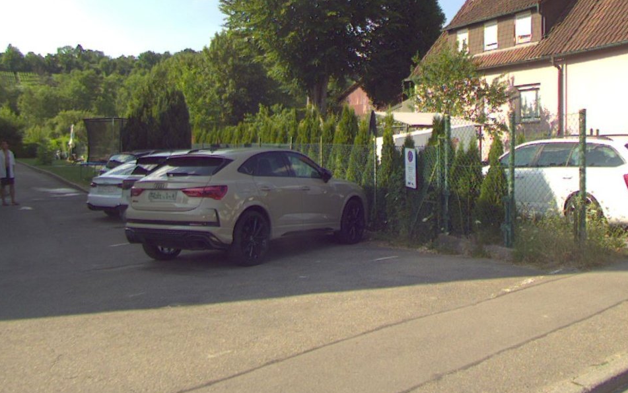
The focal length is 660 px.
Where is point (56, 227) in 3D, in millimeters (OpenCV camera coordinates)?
(-5479, 632, 13795)

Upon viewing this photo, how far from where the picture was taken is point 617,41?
1936 cm

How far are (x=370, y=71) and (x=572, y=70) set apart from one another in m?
23.7

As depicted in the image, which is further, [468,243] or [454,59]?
[454,59]

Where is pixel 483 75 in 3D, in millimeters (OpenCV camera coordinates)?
(5772, -3969, 22346)

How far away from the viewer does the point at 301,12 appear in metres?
38.7

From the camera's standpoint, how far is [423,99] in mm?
24505

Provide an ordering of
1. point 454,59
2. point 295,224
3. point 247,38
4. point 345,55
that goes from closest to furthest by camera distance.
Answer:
point 295,224, point 454,59, point 345,55, point 247,38

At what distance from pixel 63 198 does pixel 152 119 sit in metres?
3.66

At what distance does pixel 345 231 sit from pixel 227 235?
2928 millimetres

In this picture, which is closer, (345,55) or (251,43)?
(345,55)

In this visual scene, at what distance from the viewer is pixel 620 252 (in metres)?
7.74

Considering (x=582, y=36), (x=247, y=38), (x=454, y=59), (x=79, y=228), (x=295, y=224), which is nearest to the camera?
(x=295, y=224)

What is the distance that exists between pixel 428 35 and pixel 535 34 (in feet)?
63.7

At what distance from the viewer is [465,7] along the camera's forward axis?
3130 cm

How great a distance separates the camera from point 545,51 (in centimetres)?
2237

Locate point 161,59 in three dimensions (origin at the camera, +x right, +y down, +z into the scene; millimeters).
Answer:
(-16341, -13989, 68407)

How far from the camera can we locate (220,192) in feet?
27.0

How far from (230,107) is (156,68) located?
8.69 meters

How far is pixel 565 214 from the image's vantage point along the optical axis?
8658 millimetres

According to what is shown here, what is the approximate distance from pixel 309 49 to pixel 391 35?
7290mm

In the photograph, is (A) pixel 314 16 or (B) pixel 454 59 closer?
(B) pixel 454 59

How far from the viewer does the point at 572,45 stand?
21228mm
